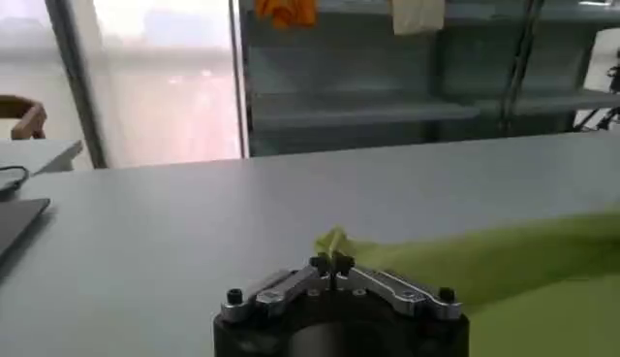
[request] distance camera the T-shirt at 484,267
Use cm.
[reply] 24.5
[request] For the surface at 223,78 and the surface at 247,215, how much farther from the camera is the first in cm?
[reply] 112.8
[request] Depth reading at the surface at 570,279 in cm?
[reply] 26.3
